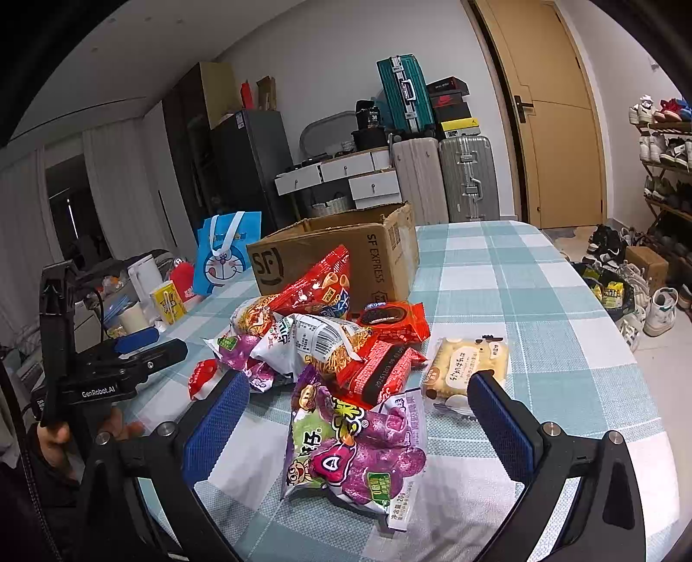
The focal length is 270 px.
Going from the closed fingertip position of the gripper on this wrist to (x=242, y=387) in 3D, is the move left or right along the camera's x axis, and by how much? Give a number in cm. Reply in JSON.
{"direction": "left", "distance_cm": 5.1}

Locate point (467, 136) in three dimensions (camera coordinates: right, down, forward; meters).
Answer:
(0.766, -1.151, 1.501)

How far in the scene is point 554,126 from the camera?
1.350 m

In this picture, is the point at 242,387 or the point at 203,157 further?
the point at 203,157

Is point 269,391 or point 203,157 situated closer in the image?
point 269,391

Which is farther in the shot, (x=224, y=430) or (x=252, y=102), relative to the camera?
(x=252, y=102)

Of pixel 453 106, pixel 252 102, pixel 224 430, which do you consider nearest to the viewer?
pixel 224 430

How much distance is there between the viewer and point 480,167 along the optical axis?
59.55 inches

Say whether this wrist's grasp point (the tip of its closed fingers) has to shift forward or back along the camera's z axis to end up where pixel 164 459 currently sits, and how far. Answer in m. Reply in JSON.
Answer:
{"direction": "back", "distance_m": 0.081}

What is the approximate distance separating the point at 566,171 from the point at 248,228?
2.364 m

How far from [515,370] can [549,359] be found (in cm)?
3.9

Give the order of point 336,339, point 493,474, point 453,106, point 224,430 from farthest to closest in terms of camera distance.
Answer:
point 453,106, point 336,339, point 493,474, point 224,430

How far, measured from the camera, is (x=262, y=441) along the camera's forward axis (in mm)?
193

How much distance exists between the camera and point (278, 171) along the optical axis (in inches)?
89.20

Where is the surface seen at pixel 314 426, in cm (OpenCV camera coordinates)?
(-2.7, 7.7, 14.7)

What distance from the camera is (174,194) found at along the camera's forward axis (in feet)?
8.634

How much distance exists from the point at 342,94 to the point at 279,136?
753 millimetres

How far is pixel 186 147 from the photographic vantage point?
7.414 feet

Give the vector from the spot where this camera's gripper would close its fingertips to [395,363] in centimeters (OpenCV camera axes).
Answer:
(2.9, 1.5, 8.3)

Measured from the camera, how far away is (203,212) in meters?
2.683

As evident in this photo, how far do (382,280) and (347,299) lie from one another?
0.052m

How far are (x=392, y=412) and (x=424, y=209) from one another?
1.898m

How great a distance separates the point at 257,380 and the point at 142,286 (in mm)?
1083

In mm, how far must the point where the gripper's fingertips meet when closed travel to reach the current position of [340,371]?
61

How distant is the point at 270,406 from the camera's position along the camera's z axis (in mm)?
229

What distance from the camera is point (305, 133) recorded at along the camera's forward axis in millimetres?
2216

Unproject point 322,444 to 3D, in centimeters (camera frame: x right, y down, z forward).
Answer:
(-2.1, 8.4, 13.7)
